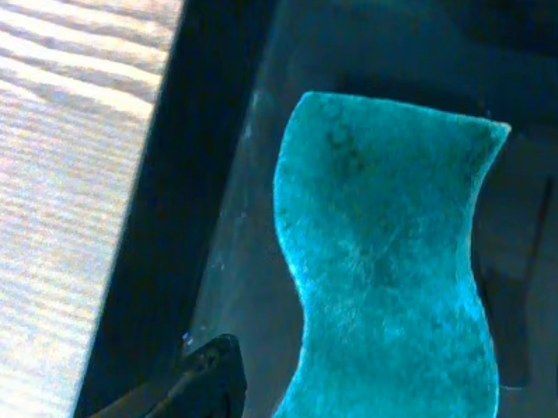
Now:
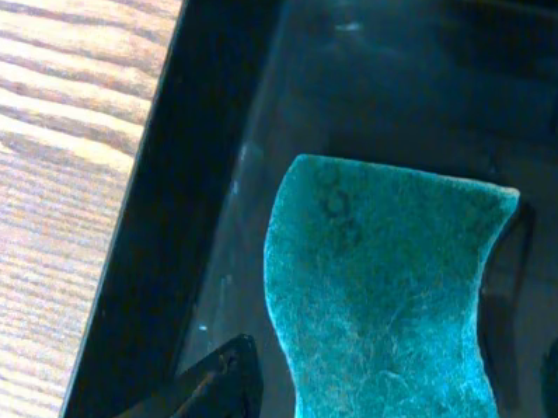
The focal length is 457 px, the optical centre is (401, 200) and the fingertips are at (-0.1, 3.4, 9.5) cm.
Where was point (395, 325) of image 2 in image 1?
[393, 246]
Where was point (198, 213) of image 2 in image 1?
[214, 153]
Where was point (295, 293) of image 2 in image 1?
[302, 220]
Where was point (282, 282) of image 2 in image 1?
[291, 210]
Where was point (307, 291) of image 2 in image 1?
[314, 217]
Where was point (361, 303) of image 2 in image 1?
[362, 225]
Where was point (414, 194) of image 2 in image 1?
[411, 126]
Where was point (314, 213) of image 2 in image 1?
[320, 145]
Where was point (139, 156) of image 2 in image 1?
[158, 99]
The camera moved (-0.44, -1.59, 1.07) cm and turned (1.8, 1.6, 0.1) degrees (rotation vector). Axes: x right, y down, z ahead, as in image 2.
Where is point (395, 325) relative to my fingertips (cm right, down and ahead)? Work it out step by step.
In image 1: (393, 246)
Lens distortion: small
With the camera's turn undone = (393, 246) rotated by (-1.8, -1.6, -0.1) degrees = (380, 261)
Parallax in y = 261 − 325 = -64 px
Pixels from centre = 261 − 200 = 61 px
Depth = (focal length × move down − pixels from centre × move ahead) / parallax = (457 × (-1.59) − 61 × 1.07) / (-64) = (-726.63 − 65.27) / (-64) = -791.9 / (-64) = 12.4 cm
Right of the camera = (x − centre x) × depth / focal length = (395 − 401) × 12.4 / 457 = -0.2 cm
Down from the camera = (y − centre y) × depth / focal length = (325 − 200) × 12.4 / 457 = 3.4 cm
Offset = (right, down, depth) − fingertips = (-0.2, 3.4, 12.4) − (-0.1, 3.4, 9.5) = (-0.1, 0.0, 2.9) cm
Between the fingers? no
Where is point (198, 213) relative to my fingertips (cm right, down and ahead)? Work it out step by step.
In image 1: (214, 153)
Lens distortion: small
With the camera's turn undone = (214, 153) rotated by (-1.8, -1.6, -0.1) degrees = (199, 167)
Parallax in y = 167 − 213 = -46 px
Pixels from centre = 167 − 200 = -33 px
Depth = (focal length × move down − pixels from centre × move ahead) / parallax = (457 × (-1.59) − (-33) × 1.07) / (-46) = (-726.63 − (-35.31)) / (-46) = -691.32 / (-46) = 15.0 cm
Right of the camera = (x − centre x) × depth / focal length = (198 − 401) × 15.0 / 457 = -6.7 cm
Down from the camera = (y − centre y) × depth / focal length = (213 − 200) × 15.0 / 457 = 0.4 cm
Offset = (right, down, depth) − fingertips = (-6.7, 0.4, 15.0) − (-0.1, 3.4, 9.5) = (-6.6, -3.0, 5.5) cm
Between the fingers? no
